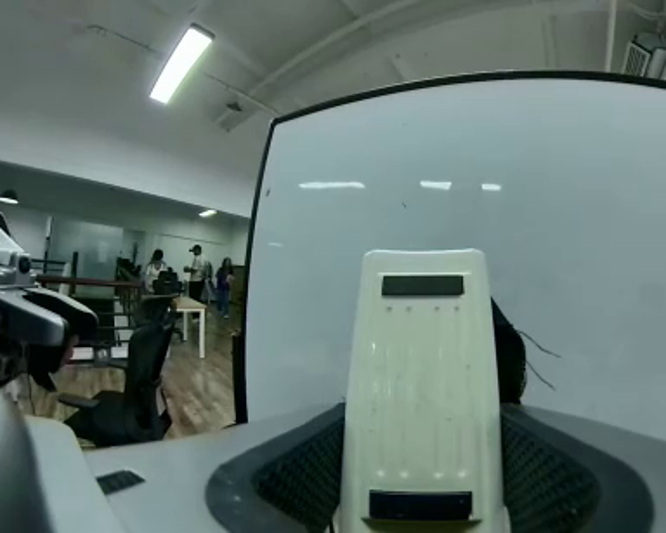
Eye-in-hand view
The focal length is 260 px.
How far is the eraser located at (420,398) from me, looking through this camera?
8.8 centimetres
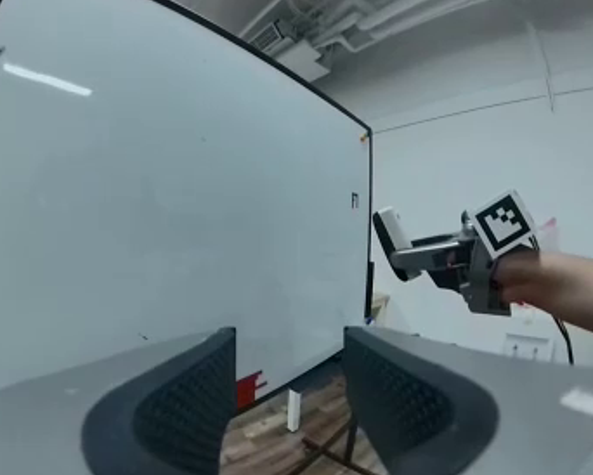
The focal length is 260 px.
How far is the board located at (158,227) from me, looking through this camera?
42.6 centimetres
